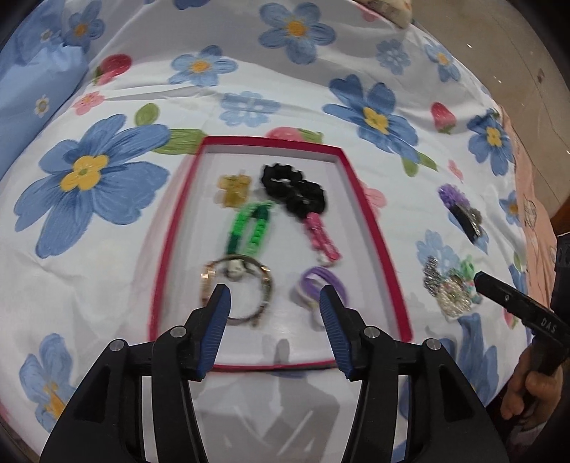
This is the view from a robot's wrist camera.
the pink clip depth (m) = 0.23
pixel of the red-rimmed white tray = [371, 228]
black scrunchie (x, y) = [294, 189]
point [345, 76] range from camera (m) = 0.41
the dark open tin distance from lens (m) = not in the image
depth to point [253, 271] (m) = 0.20
